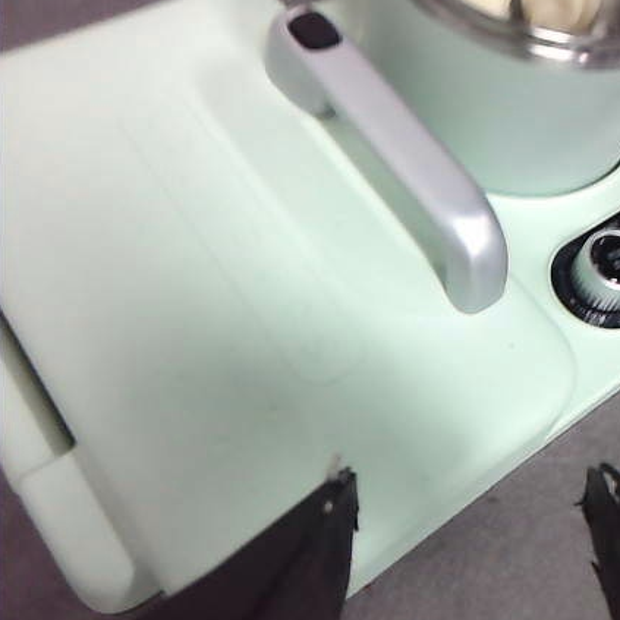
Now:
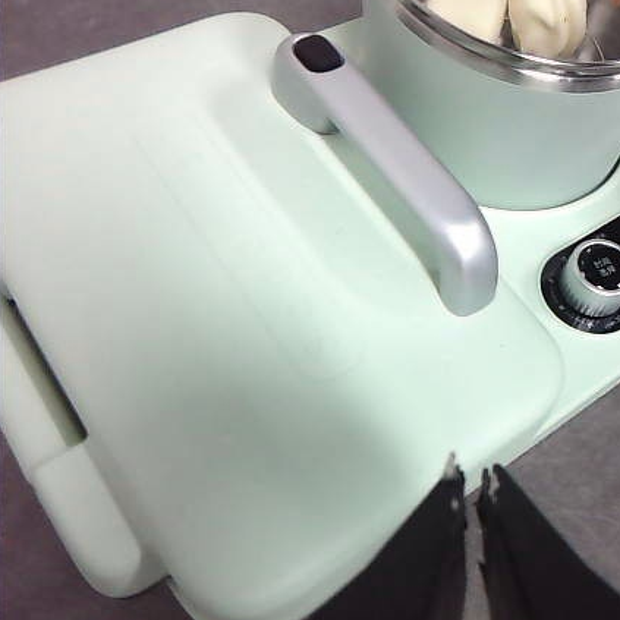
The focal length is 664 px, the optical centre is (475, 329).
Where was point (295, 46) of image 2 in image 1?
[291, 22]
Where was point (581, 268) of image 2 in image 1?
[593, 260]
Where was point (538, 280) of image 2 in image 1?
[548, 273]
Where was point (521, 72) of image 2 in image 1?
[532, 50]
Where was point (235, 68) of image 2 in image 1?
[227, 45]
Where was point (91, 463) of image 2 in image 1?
[80, 474]
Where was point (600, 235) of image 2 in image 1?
[613, 223]
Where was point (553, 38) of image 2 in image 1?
[566, 11]
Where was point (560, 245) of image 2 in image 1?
[571, 235]
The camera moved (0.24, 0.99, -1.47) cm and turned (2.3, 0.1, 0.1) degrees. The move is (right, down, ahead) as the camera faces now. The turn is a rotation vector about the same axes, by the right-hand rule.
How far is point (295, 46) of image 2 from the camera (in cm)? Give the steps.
In image 1: (291, 22)
Lens distortion: small
Corrected for the turn = (291, 22) rotated by (-2.3, -0.1, -0.1) degrees = (292, 54)
Shift in y = 54 - 46 = 8 px, too small to triangulate
Depth by eye ≈ 27.7 cm
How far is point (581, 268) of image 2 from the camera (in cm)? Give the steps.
In image 1: (593, 260)
Lens distortion: small
Corrected for the turn = (593, 260) rotated by (-2.3, -0.1, -0.1) degrees = (591, 287)
Shift in y = 287 - 268 = 19 px
Pixels from centre = 287 - 329 = -42 px
Depth = (focal length * move down - pixels from centre * move ahead) / shift = (664 * 0.99 - (-42) * (-1.47)) / 19 = (657.36 - 61.74) / 19 = 595.62 / 19 = 31.3 cm
